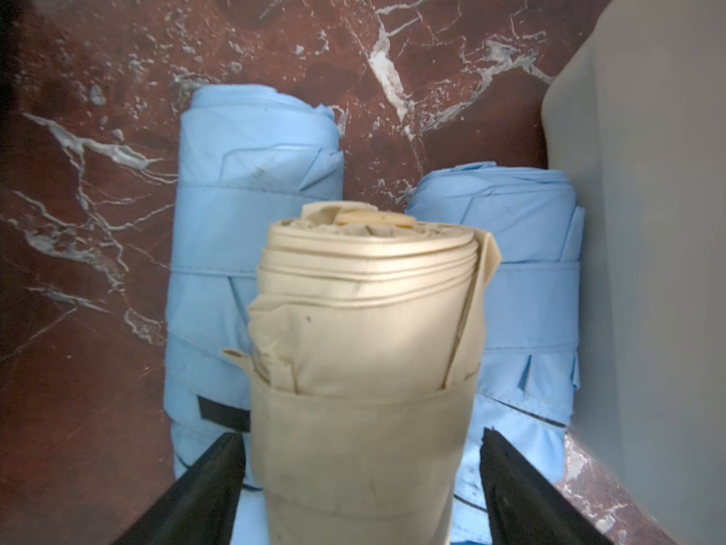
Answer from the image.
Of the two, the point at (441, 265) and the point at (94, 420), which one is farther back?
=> point at (94, 420)
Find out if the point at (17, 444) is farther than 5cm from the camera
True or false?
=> True.
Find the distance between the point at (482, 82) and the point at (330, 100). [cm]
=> 7.8
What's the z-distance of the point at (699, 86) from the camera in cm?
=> 7.9
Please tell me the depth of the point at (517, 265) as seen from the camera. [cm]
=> 10.9
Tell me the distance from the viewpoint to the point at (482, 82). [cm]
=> 15.5
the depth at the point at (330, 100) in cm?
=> 14.7
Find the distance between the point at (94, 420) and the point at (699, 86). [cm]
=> 23.6
